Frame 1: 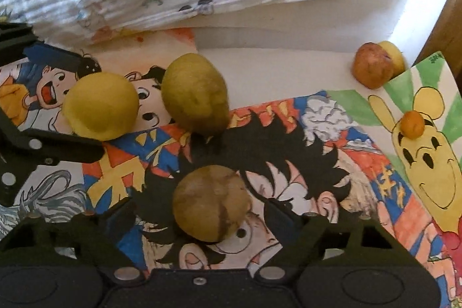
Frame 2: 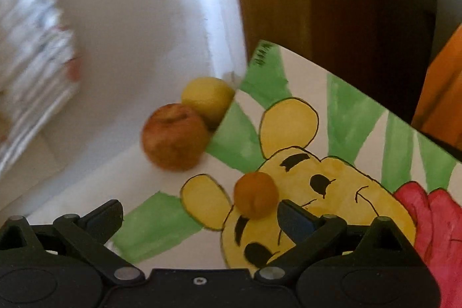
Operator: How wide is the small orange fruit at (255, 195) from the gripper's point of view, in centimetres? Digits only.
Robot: 3.8
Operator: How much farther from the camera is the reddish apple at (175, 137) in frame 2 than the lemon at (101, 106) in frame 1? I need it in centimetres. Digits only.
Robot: 6.1
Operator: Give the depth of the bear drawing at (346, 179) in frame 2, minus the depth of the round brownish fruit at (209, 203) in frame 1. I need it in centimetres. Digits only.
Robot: 5.1
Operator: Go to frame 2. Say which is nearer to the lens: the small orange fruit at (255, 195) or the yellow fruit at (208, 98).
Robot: small orange fruit
